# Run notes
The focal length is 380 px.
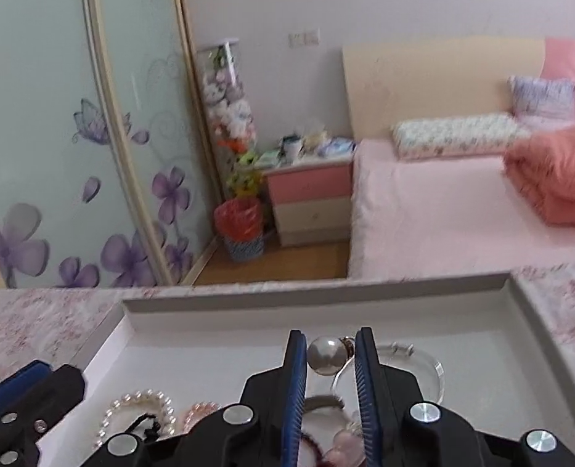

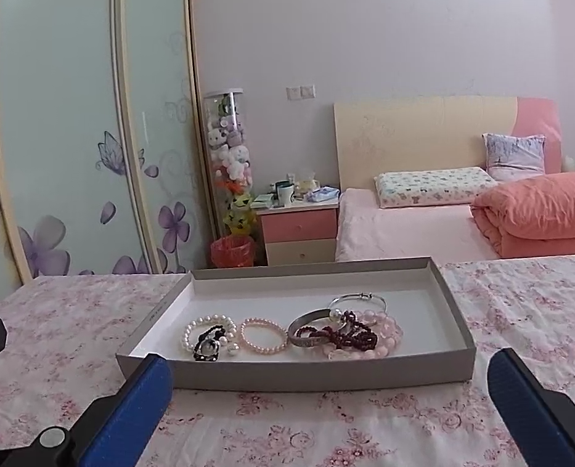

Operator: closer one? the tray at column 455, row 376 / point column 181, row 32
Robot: tray at column 455, row 376
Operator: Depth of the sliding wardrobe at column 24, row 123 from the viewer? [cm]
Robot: 101
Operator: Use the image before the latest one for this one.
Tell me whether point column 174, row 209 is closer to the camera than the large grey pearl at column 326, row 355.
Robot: no
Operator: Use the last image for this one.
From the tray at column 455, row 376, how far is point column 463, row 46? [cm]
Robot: 237
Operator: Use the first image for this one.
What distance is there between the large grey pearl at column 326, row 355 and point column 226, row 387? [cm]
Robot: 13
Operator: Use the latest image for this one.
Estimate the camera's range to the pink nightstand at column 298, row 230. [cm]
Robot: 216
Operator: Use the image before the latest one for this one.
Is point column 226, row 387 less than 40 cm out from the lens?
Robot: yes
